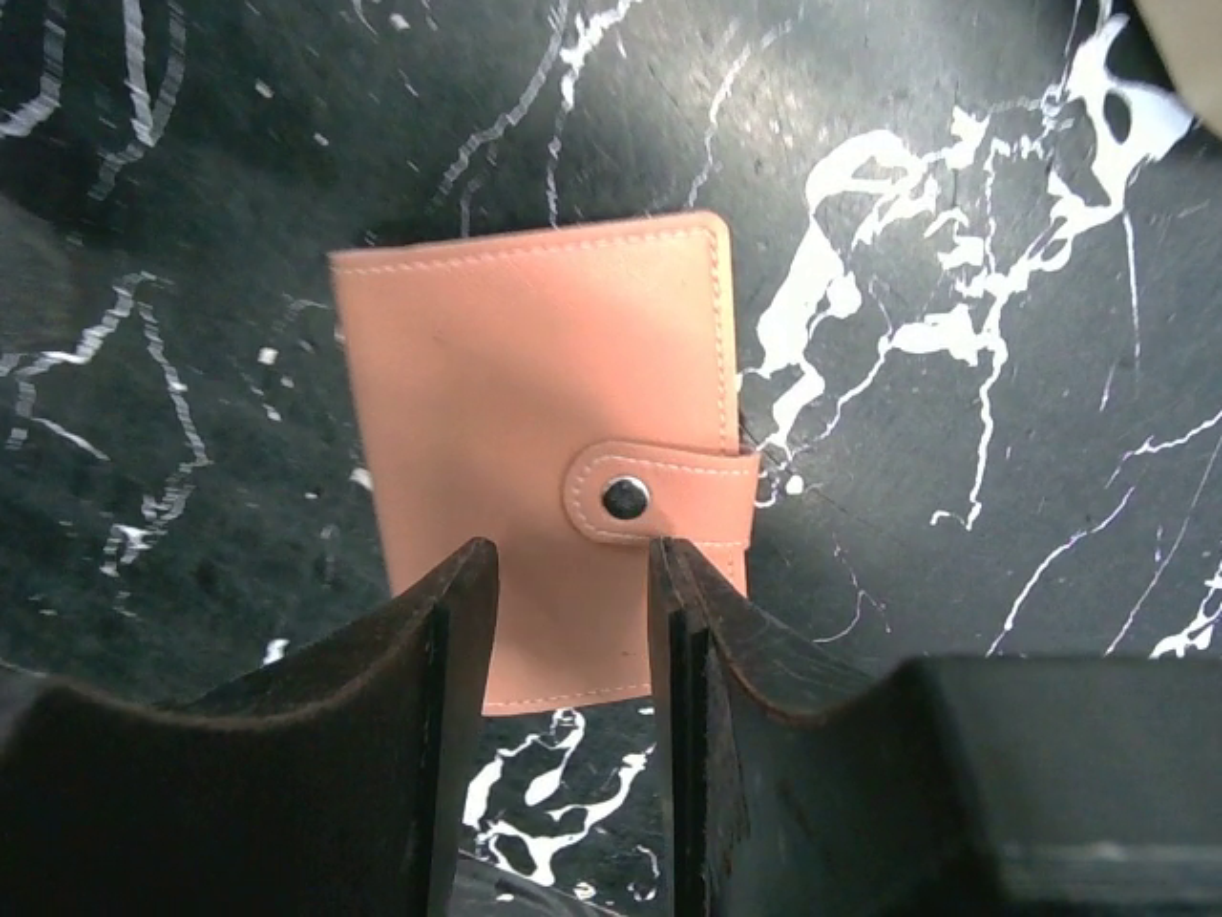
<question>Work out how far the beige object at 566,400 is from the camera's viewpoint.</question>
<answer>14.5 cm</answer>
